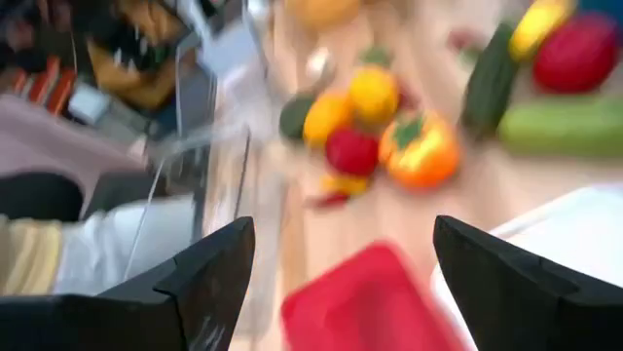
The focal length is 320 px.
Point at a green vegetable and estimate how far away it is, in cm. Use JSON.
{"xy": [571, 125], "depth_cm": 26.3}
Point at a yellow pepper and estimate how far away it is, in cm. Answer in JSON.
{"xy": [541, 25], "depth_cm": 31.3}
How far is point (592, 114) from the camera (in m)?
0.258
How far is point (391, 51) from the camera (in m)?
0.449
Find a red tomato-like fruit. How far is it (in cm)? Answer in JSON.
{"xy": [351, 147], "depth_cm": 33.7}
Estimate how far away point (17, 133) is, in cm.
103.6
